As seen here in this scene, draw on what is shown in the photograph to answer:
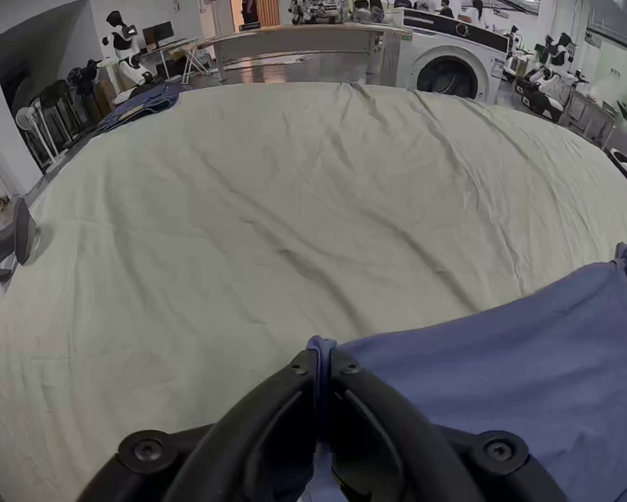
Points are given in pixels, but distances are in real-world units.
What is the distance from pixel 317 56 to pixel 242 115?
0.820 meters

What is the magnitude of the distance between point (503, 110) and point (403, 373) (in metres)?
0.829

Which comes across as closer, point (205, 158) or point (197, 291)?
point (197, 291)

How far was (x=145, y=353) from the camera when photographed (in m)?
0.170

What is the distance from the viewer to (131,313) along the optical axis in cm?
19.1

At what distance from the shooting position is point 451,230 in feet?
0.797

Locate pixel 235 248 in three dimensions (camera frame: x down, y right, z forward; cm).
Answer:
(-0.3, -7.7, 23.3)

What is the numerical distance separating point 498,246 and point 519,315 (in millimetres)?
106

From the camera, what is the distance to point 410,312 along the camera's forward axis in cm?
19.2

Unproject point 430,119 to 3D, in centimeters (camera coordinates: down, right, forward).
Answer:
(-27.6, 24.4, 42.3)

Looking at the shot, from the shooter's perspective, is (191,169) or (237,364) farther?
(191,169)

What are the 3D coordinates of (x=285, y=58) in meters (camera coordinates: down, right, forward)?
(-0.921, -0.140, 0.927)

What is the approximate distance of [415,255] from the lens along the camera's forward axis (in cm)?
22.5

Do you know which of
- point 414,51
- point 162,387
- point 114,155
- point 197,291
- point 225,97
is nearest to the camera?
point 162,387

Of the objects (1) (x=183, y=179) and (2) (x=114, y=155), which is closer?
(1) (x=183, y=179)

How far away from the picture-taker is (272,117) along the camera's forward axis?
42.4cm

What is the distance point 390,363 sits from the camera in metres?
0.141

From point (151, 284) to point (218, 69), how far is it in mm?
1270

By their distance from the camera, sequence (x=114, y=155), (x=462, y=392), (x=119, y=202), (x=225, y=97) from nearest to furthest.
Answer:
(x=462, y=392), (x=119, y=202), (x=114, y=155), (x=225, y=97)

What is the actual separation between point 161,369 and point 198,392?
40 millimetres

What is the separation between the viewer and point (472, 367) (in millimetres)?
136

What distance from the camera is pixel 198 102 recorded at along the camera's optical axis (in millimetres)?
530

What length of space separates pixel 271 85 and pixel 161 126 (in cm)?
33.2
